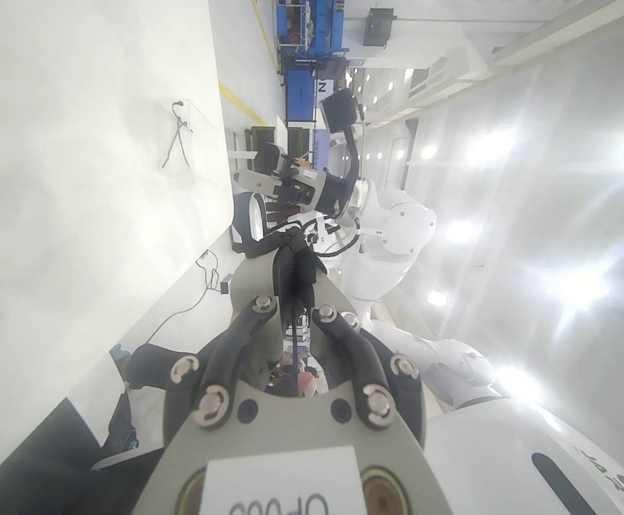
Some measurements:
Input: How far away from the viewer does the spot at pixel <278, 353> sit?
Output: Its depth is about 10.0 centimeters.
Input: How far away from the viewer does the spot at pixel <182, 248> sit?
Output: Its depth is about 34.9 centimeters.
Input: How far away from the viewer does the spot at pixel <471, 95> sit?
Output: Its depth is about 435.1 centimeters.
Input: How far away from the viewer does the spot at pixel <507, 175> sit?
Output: Its depth is about 393.5 centimeters.
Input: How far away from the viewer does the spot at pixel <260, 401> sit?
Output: Its depth is about 6.3 centimeters.
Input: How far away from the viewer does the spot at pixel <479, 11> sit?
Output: Its depth is about 391.8 centimeters.
